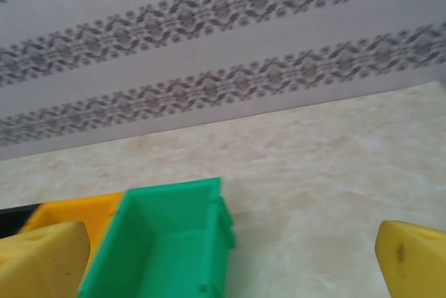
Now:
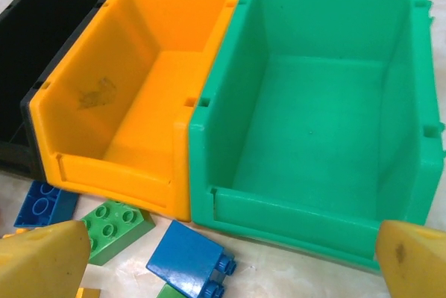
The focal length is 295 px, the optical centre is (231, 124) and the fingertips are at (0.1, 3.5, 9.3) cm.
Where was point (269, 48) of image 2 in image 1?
[154, 232]
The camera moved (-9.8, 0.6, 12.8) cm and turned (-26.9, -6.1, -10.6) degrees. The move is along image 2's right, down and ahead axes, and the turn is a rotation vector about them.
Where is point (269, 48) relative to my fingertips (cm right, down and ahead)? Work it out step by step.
Same point in image 1: (154, 232)
Lens distortion: small
Without the rotation = (154, 232) rotated by (26.9, 6.1, 10.6) degrees = (185, 77)
Shift in x = 185 − 269 = -84 px
Pixels from centre = 185 − 231 = -46 px
Depth = (focal length × move right − pixels from centre × move ahead) / shift = (295 × (-9.8) − (-46) × 12.8) / (-84) = (-2891 − (-588.8)) / (-84) = -2302.2 / (-84) = 27.4 cm
Right of the camera = (x − centre x) × depth / focal length = (269 − 231) × 27.4 / 295 = 3.5 cm
Down from the camera = (y − centre y) × depth / focal length = (48 − 124) × 27.4 / 295 = -7.1 cm
Offset = (right, down, depth) − fingertips = (3.5, -7.1, 27.4) − (0.1, 3.5, 9.3) = (3.4, -10.6, 18.1) cm
Between the fingers? no
